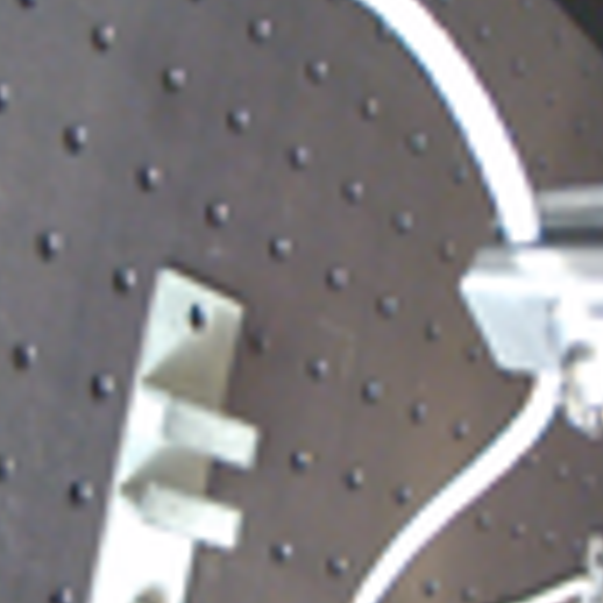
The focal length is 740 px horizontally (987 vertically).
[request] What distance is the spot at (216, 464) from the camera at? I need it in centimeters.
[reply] 23.9 centimeters
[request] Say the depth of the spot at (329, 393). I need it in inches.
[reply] 10.3 inches
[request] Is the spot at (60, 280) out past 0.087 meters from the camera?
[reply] Yes
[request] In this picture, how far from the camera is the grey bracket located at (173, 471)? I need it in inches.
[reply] 8.8 inches
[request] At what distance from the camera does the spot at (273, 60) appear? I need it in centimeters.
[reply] 24.8 centimeters
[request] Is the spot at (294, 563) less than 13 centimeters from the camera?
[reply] No
